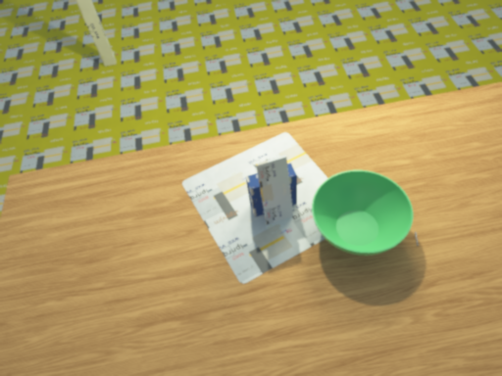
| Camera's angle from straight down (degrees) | 36 deg |
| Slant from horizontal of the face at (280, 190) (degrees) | 78 deg |
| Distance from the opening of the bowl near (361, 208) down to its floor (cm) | 7 cm |
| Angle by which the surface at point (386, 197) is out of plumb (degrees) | 35 deg |
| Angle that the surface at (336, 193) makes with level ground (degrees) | 53 deg |
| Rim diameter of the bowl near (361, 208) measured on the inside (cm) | 19 cm |
